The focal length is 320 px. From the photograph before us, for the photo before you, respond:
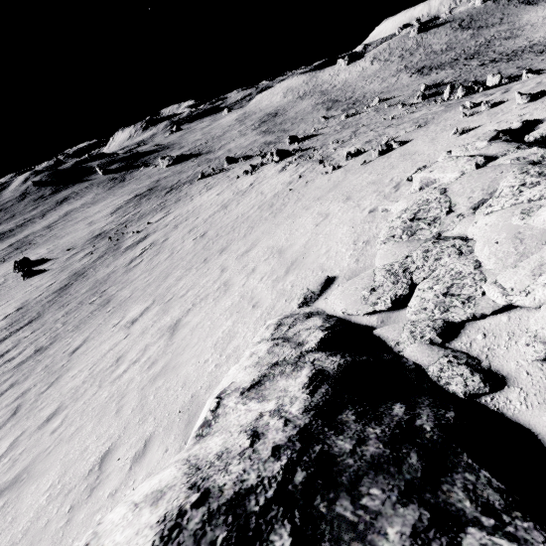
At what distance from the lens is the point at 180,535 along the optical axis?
2.33 meters

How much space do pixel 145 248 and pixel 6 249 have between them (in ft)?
136

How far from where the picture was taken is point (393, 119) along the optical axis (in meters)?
27.5

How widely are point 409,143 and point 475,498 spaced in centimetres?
1364

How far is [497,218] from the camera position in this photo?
4.85m

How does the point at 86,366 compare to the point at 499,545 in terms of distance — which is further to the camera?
the point at 86,366

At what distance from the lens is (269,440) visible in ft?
10.0

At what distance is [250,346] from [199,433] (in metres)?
2.06

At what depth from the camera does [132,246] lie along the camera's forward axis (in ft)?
81.0

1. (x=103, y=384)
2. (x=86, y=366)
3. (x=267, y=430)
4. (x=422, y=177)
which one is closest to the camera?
(x=267, y=430)

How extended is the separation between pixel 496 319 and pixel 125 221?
39.4 meters

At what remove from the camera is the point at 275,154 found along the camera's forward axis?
105 feet

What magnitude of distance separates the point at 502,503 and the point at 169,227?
2549 centimetres

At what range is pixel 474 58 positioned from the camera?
58.8m

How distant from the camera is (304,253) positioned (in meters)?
9.31

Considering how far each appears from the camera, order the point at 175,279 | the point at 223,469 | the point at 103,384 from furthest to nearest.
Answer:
the point at 175,279 → the point at 103,384 → the point at 223,469

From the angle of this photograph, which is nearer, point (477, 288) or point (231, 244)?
point (477, 288)

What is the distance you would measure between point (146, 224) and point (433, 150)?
26493 mm

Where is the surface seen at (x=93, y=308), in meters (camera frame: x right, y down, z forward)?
(-9.14, 1.77, 16.42)

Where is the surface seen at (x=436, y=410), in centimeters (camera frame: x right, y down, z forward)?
(162, 136, 316)

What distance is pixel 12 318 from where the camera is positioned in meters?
20.6

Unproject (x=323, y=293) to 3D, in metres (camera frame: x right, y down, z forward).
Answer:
(1.09, 0.43, 6.92)
